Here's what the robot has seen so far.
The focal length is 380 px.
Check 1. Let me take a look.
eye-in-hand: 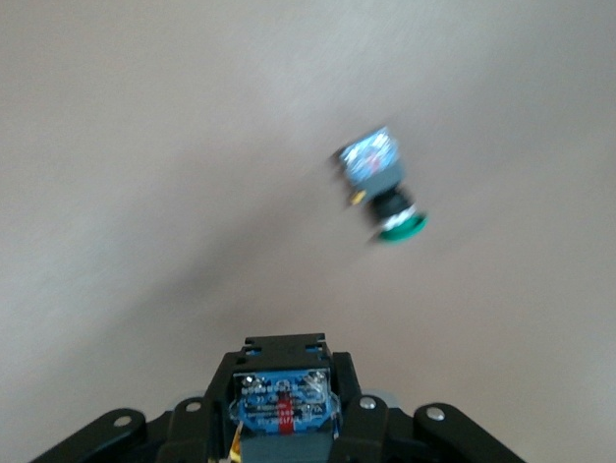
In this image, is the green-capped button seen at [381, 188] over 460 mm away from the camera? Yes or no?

No.

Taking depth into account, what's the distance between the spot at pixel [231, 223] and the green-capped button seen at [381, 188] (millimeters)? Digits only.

117

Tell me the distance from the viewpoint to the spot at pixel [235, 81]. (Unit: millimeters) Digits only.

267

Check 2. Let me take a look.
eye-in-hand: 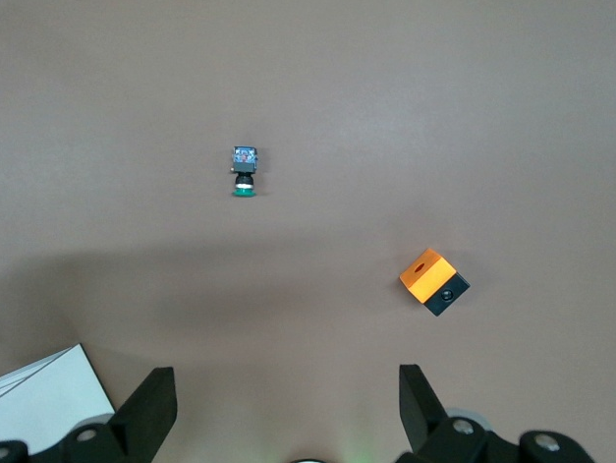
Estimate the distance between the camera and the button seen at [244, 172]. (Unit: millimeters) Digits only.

626

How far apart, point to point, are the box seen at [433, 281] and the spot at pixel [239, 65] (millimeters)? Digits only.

462

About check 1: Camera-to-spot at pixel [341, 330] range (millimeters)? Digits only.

325

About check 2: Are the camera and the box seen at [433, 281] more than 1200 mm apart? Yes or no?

No.

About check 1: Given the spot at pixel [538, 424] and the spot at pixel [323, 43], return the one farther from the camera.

spot at pixel [538, 424]

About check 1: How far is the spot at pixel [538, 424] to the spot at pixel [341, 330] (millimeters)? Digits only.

223

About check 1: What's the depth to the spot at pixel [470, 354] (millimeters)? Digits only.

336

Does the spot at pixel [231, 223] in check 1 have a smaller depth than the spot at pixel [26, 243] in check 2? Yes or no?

Yes.

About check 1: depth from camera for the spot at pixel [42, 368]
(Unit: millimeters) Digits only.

326

